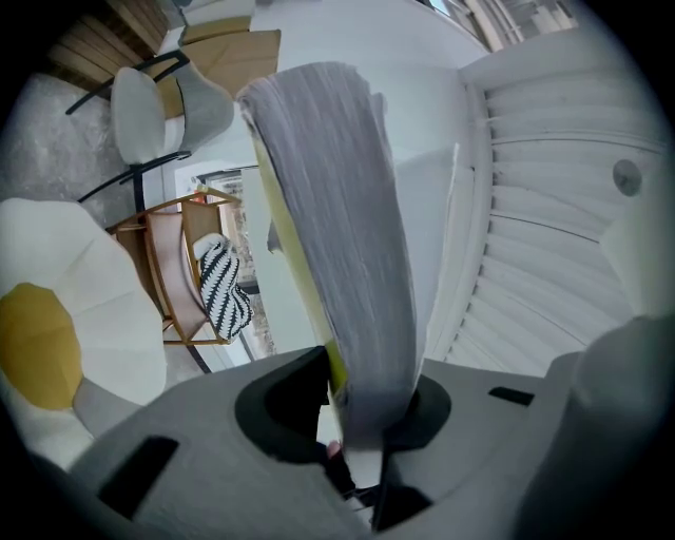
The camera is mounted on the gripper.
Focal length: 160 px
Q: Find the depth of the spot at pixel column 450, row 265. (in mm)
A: 1519
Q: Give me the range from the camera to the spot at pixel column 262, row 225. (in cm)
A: 108.1
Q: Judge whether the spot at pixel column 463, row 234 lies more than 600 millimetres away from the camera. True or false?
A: true
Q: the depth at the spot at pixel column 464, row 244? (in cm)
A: 144.9
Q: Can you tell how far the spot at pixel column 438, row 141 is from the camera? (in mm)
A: 997
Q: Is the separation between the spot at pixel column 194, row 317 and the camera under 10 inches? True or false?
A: false
